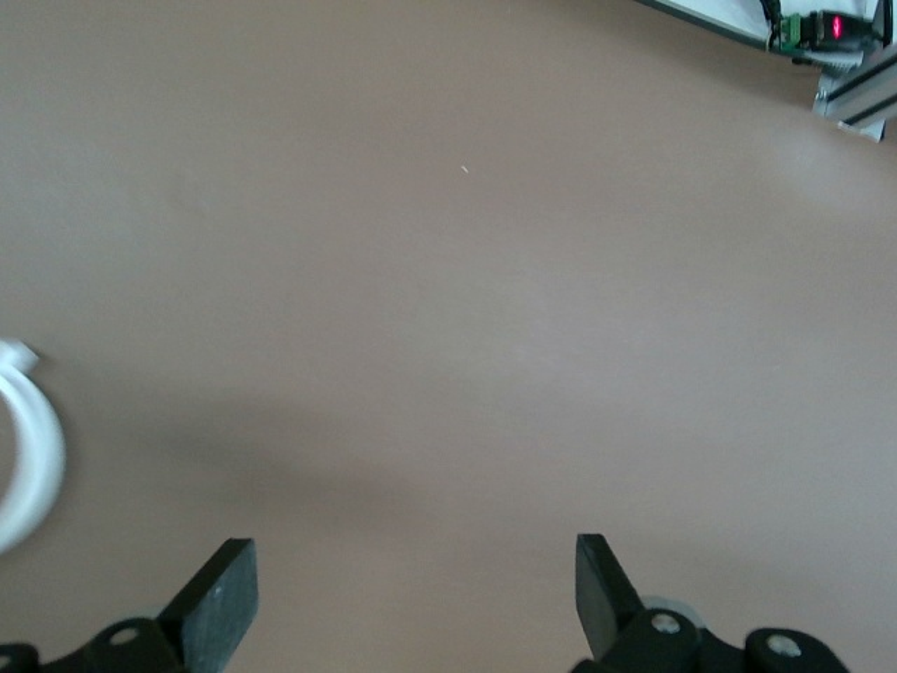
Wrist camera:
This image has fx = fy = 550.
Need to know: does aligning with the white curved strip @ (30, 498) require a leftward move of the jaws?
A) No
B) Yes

B

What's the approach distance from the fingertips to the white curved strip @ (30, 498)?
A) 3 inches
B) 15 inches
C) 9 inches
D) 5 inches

C

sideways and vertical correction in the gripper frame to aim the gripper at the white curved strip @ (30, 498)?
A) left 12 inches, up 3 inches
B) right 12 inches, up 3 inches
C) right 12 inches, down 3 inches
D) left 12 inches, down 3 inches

D

